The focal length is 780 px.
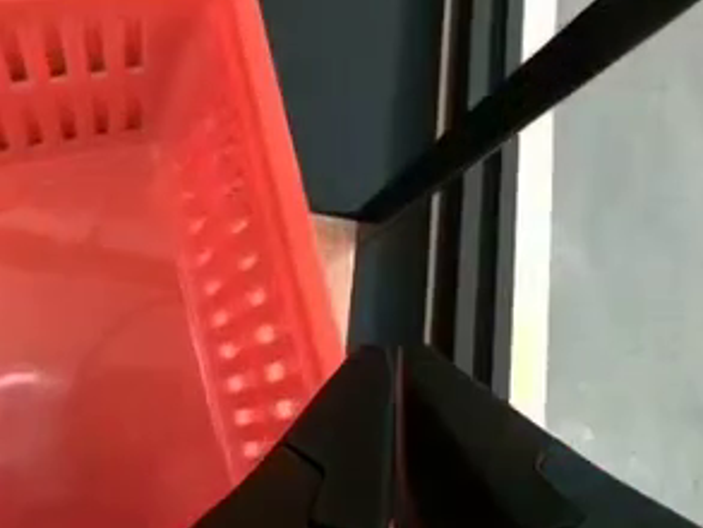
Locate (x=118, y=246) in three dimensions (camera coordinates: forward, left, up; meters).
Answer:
(0.197, 0.059, 0.005)

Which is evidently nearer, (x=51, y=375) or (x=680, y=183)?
(x=51, y=375)

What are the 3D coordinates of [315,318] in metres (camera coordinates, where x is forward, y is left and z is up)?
(0.140, 0.007, -0.010)

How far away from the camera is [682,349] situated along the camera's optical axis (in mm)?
1261

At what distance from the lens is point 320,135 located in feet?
0.825

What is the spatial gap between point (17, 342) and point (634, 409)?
116.9cm

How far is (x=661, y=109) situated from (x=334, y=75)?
48.14 inches

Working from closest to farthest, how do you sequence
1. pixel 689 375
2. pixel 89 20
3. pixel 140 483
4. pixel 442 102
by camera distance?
pixel 89 20, pixel 140 483, pixel 442 102, pixel 689 375

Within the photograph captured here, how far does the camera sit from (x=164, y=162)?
205mm

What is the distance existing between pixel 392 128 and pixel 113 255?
0.105m

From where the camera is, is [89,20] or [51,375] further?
[51,375]

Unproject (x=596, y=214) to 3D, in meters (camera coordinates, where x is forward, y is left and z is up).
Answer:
(1.267, -0.393, 0.080)

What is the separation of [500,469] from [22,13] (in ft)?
0.419

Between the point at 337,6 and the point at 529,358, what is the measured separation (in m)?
0.132

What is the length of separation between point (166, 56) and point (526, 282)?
0.128 m

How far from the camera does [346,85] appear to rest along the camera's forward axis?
258 mm

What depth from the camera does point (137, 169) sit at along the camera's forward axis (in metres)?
0.204

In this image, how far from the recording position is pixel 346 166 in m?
0.251

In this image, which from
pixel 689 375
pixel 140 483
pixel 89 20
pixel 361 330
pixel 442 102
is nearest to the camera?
pixel 89 20

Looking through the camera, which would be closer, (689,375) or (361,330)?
(361,330)

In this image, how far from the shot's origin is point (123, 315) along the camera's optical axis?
196 mm

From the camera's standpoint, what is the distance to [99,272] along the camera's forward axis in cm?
19.5

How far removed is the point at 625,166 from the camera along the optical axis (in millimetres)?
1299
